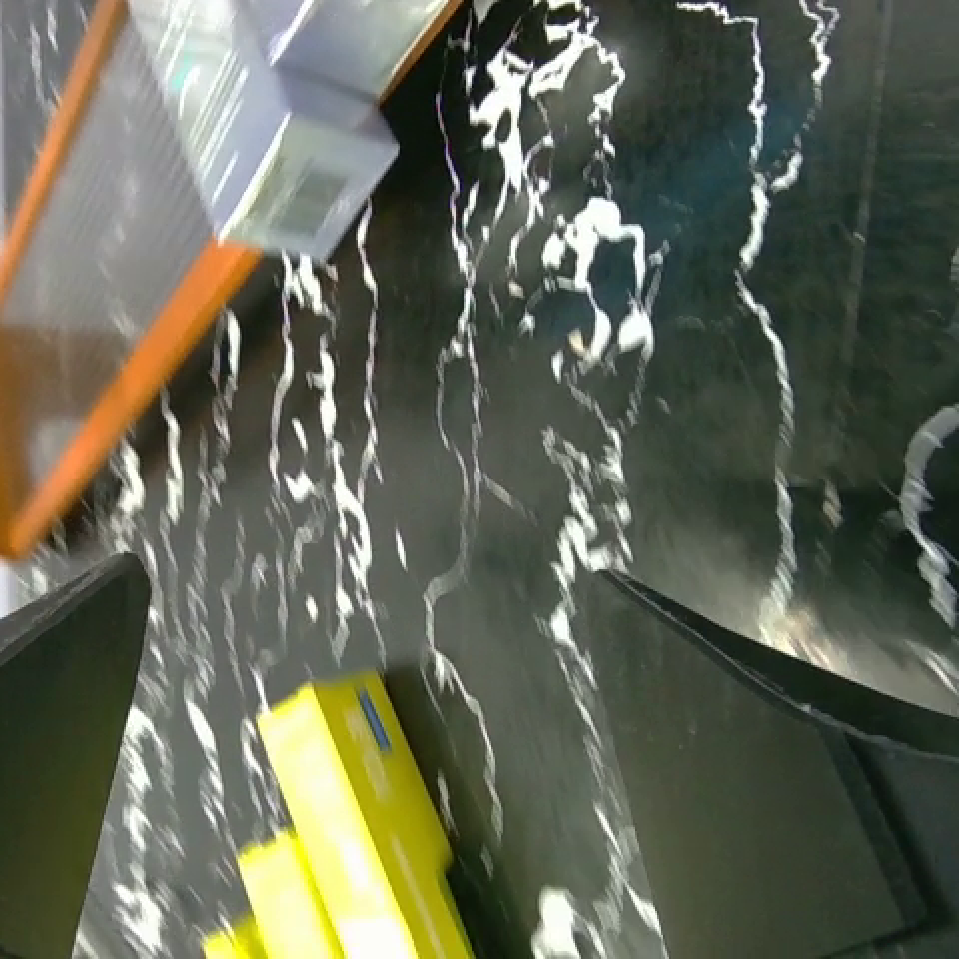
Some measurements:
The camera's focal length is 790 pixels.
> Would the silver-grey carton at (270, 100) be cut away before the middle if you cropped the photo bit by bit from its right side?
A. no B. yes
A. no
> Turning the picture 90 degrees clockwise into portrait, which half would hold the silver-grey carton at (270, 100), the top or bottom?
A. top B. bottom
A. top
